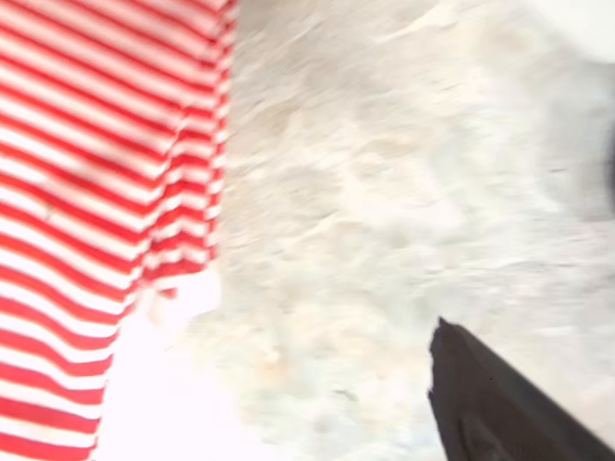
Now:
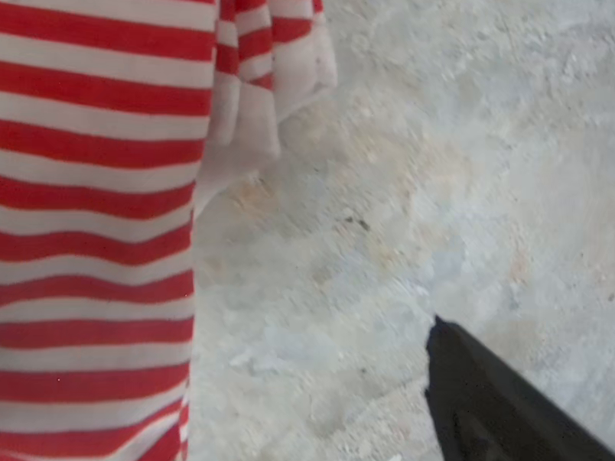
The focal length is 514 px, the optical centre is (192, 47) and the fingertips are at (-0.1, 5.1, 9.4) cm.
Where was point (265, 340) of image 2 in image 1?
out of view
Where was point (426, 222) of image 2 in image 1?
[401, 400]
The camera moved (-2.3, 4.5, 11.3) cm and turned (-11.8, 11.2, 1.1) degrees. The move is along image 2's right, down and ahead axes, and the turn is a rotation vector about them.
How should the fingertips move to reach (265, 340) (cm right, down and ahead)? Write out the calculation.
Same point in image 1: out of view, so can't triangulate
Depth by eye ≈ 13.2 cm
Right of the camera ≈ 1.9 cm
Down from the camera ≈ 7.0 cm
From the fingertips = (right, down, depth) - fingertips = (1.9, 7.0, 13.2) - (-0.1, 5.1, 9.4) = (2.0, 1.9, 3.8) cm
Between the fingers? no
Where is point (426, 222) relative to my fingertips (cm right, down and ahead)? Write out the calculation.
Same point in image 1: (401, 400)
Lens distortion: small
Without the rotation = (401, 400) rotated by (11.8, -11.2, -1.1) degrees = (281, 245)
Disparity in x = 281 - 426 = -145 px
Pixels from centre = 281 - 192 = 89 px
Depth = (focal length * move right - pixels from centre * move ahead) / disparity = (514 * (-2.3) - 89 * 11.3) / (-145) = (-1182.2 - 1005.7) / (-145) = -2187.9 / (-145) = 15.1 cm
Right of the camera ≈ 6.9 cm
Down from the camera ≈ 4.8 cm
From the fingertips = (right, down, depth) - fingertips = (6.9, 4.8, 15.1) - (-0.1, 5.1, 9.4) = (7.0, -0.3, 5.7) cm
Between the fingers? no
